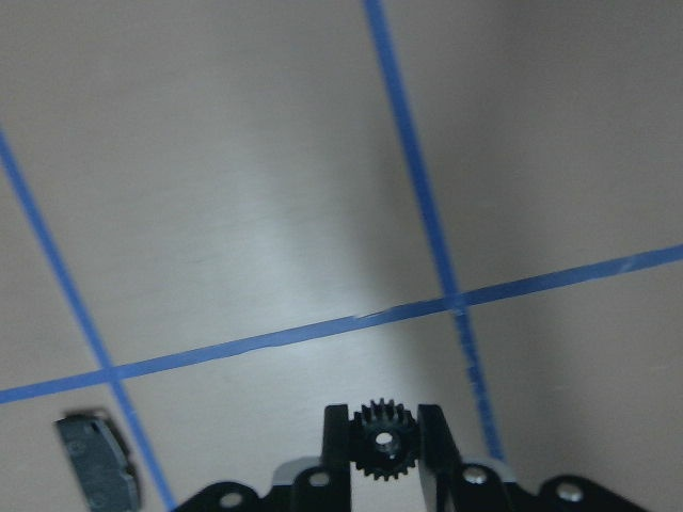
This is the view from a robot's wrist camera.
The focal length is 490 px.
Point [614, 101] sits 10.7 inches from the camera.
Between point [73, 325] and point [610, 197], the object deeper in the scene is point [73, 325].
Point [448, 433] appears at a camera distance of 5.3 inches.
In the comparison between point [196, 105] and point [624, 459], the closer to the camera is point [196, 105].
